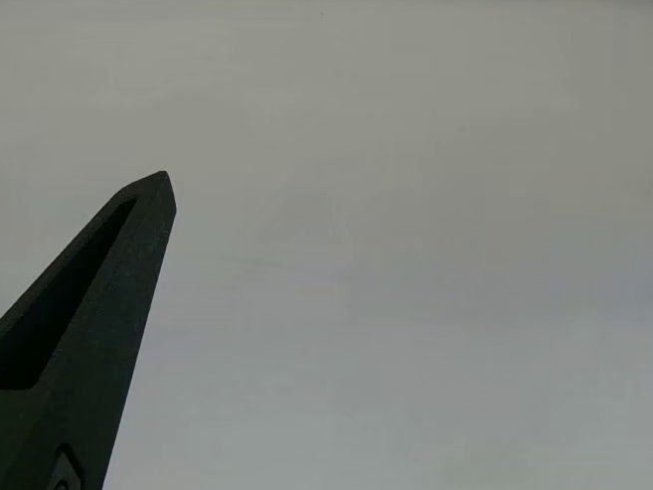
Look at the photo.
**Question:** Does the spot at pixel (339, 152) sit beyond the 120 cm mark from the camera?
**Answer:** no

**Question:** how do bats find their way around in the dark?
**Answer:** Most bats use echolocation, making calls and listening for the echoes.

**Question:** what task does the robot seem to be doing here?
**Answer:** No clear task is visible, since nothing is being held or handled in view.

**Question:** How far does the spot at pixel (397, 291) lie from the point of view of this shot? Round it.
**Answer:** about 39 cm

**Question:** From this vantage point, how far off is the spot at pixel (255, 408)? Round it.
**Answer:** about 34 cm

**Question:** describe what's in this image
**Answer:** A dark, tapered gripper finger pokes in from the lower left against a plain, pale grey surface.

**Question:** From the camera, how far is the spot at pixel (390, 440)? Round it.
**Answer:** about 32 cm

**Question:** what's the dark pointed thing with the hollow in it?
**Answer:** a gripper finger

